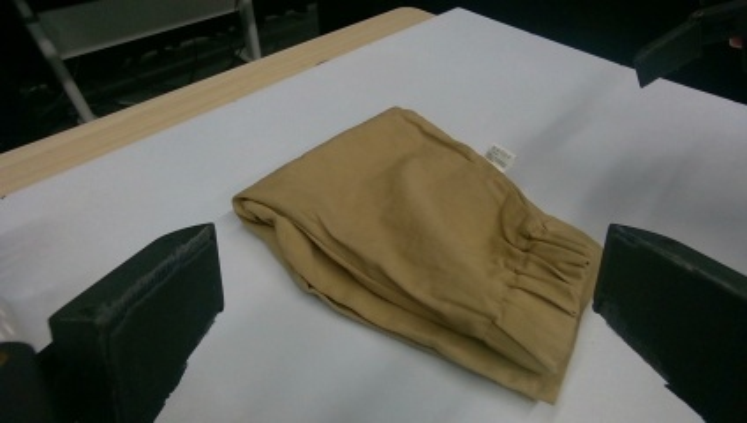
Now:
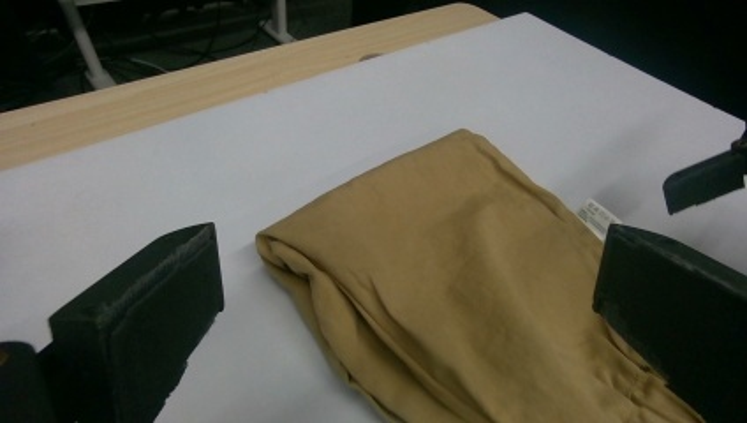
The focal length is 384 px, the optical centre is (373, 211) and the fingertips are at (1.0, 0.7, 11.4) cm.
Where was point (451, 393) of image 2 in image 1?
[381, 284]
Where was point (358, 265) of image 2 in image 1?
[307, 206]
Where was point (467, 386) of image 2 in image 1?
[392, 277]
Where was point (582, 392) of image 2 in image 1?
[474, 269]
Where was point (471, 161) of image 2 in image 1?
[401, 129]
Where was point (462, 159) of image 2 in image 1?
[393, 129]
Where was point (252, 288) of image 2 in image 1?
[235, 240]
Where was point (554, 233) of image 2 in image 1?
[465, 172]
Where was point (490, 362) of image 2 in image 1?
[408, 259]
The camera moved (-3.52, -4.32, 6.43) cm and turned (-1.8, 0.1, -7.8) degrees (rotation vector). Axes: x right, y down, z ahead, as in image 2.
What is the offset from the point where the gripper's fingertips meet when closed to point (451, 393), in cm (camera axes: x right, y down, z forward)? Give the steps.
In image 1: (381, 284)
Lens distortion: small
Without the rotation = (381, 284) rotated by (1.8, -0.1, 7.8) degrees = (371, 272)
Disparity in y = 272 − 393 = -121 px
Pixels from centre = 272 − 211 = 61 px
Depth = (focal length × move down − pixels from centre × move ahead) / disparity = (384 × (-4.32) − 61 × 6.43) / (-121) = (-1658.88 − 392.23) / (-121) = -2051.11 / (-121) = 17.0 cm
Right of the camera = (x − centre x) × depth / focal length = (451 − 373) × 17.0 / 384 = 3.5 cm
Down from the camera = (y − centre y) × depth / focal length = (393 − 211) × 17.0 / 384 = 8.1 cm
From the fingertips = (right, down, depth) − fingertips = (3.5, 8.1, 17.0) − (1.0, 0.7, 11.4) = (2.5, 7.4, 5.6) cm
Between the fingers? no
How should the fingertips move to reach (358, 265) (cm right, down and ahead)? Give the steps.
In image 1: (307, 206)
Lens distortion: small
Without the rotation = (307, 206) rotated by (1.8, -0.1, 7.8) degrees = (308, 185)
Disparity in y = 185 − 265 = -80 px
Pixels from centre = 185 − 211 = -26 px
Depth = (focal length × move down − pixels from centre × move ahead) / disparity = (384 × (-4.32) − (-26) × 6.43) / (-80) = (-1658.88 − (-167.18)) / (-80) = -1491.7 / (-80) = 18.6 cm
Right of the camera = (x − centre x) × depth / focal length = (358 − 373) × 18.6 / 384 = -0.7 cm
Down from the camera = (y − centre y) × depth / focal length = (265 − 211) × 18.6 / 384 = 2.6 cm
From the fingertips = (right, down, depth) − fingertips = (-0.7, 2.6, 18.6) − (1.0, 0.7, 11.4) = (-1.7, 1.9, 7.2) cm
Between the fingers? no
